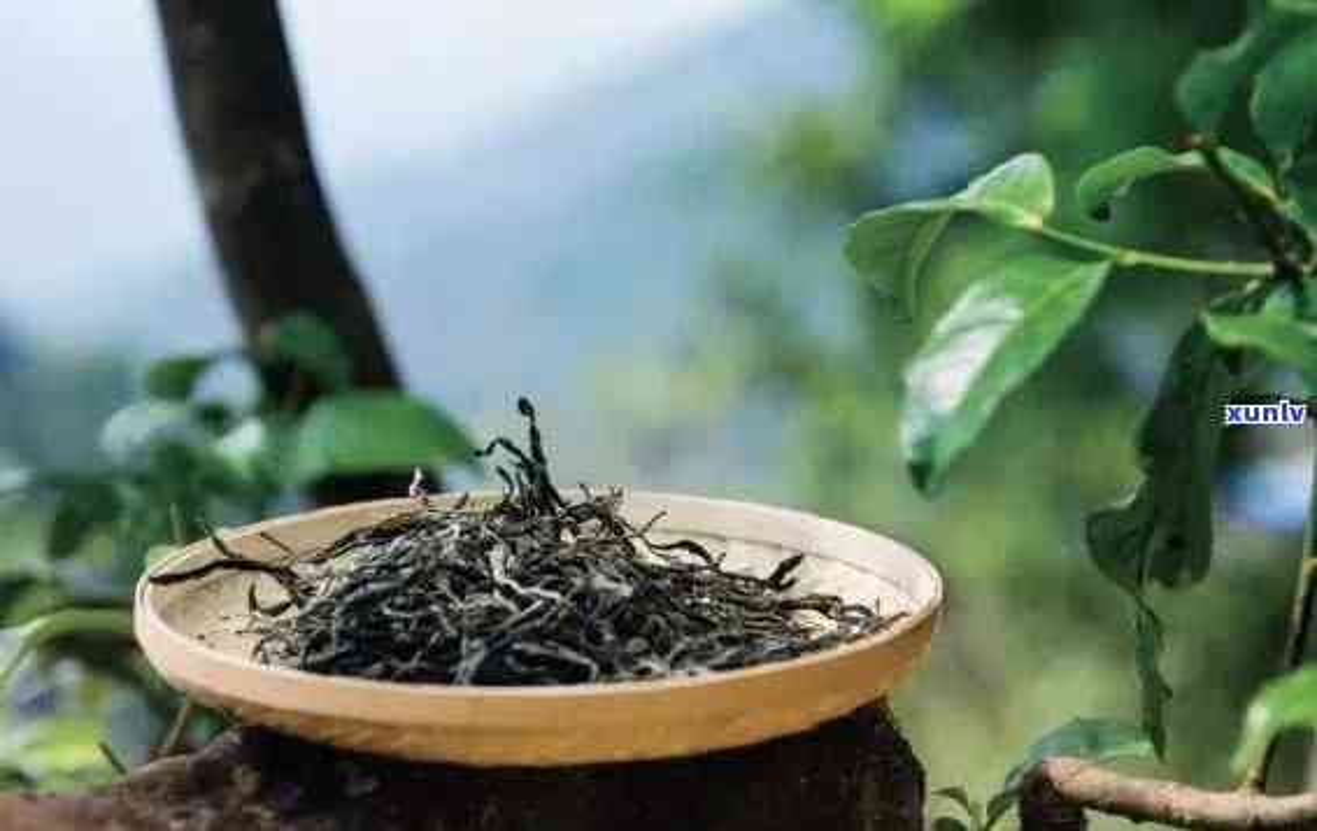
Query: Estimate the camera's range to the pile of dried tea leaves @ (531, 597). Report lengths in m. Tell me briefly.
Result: About 0.854 m from the camera.
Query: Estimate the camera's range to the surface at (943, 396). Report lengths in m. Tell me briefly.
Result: About 0.745 m from the camera.
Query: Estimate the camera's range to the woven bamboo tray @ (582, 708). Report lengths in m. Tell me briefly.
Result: About 0.779 m from the camera.
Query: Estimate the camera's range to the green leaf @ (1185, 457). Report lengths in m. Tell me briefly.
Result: About 0.909 m from the camera.
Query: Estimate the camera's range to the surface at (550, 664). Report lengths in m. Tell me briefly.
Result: About 0.828 m from the camera.
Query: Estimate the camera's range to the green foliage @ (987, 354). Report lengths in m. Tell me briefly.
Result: About 0.751 m from the camera.
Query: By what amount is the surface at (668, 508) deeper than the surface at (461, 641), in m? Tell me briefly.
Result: It's 0.162 m deeper.
